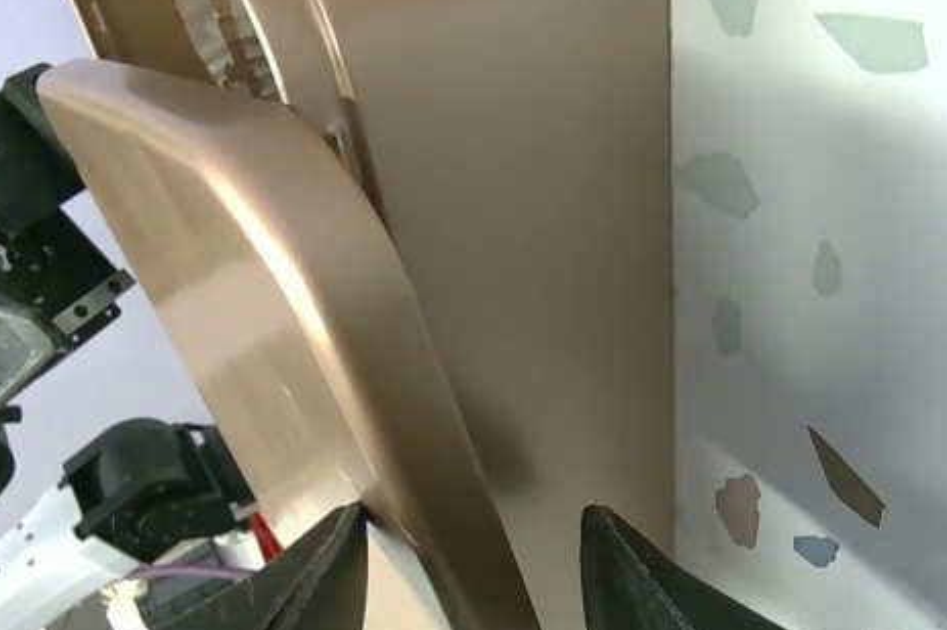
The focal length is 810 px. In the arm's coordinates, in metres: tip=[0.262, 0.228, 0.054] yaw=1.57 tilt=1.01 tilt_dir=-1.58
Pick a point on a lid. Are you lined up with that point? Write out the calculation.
Lid: at (283, 313)
Going straight down, the gripper lands at: (547, 486)
Error right in the image ≈ -0.010 m
Error up in the image ≈ 0.055 m
Image right, in the arm's axes = (cos(yaw), sin(yaw)) = (cos(1.57), sin(1.57)) = (0.001, 1.000)
Image up, in the arm's axes = (-sin(yaw), cos(yaw)) = (-1.000, 0.001)
Move = error right × image right + error up × image up = -0.010 × (0.001, 1.000) + 0.055 × (-1.000, 0.001) = (-0.055, -0.010) m
Goal = tip + move = (0.262, 0.228) + (-0.055, -0.010) = (0.207, 0.218) m
Length of the move = √((-0.055)² + (-0.010)²) = 0.056 m
Lined up (within 0.02 m)? 0.056 ≥ 0.02, so no
